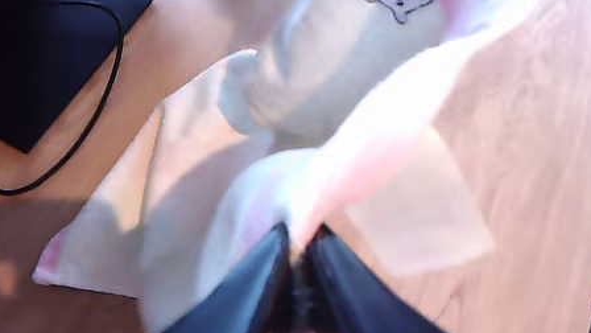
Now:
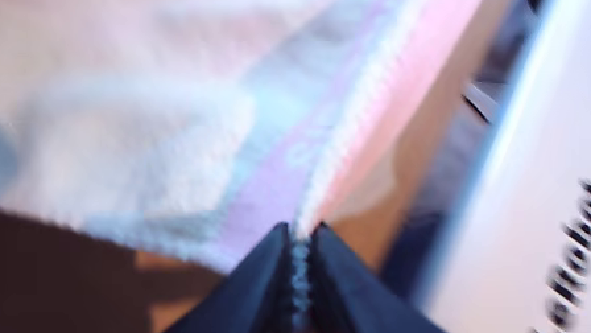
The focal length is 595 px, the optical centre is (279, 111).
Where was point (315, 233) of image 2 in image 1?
on the gripper
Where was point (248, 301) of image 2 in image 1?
on the gripper
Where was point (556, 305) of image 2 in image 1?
out of view
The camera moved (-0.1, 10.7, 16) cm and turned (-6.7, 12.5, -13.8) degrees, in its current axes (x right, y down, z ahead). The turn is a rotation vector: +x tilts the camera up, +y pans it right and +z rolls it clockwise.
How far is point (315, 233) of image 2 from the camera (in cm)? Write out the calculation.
Same point in image 1: it moves with the camera, so can't triangulate
Estimated depth: about 12.3 cm
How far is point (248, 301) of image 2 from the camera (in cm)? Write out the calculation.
Same point in image 1: it moves with the camera, so can't triangulate
Estimated depth: about 9.5 cm
